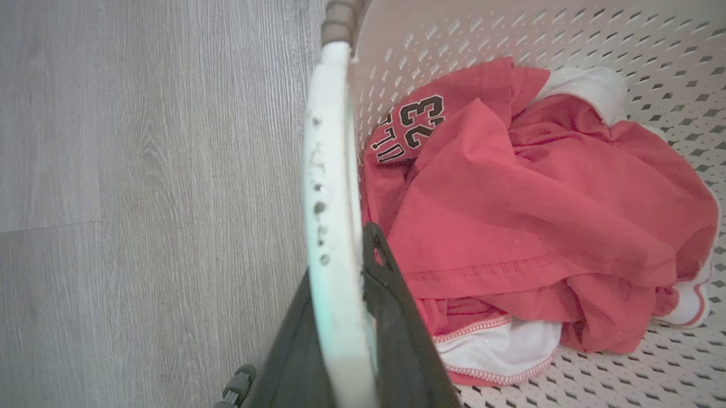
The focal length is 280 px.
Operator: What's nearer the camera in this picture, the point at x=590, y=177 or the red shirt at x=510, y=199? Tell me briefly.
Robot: I'd say the red shirt at x=510, y=199.
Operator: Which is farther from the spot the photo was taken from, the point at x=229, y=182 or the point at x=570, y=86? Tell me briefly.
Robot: It would be the point at x=229, y=182.
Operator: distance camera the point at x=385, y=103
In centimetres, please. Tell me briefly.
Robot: It's about 17.9 centimetres away.
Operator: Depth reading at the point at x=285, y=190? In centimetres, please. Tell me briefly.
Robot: 37.5 centimetres or so.
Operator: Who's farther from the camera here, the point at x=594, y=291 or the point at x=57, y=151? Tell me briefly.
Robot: Farther: the point at x=57, y=151
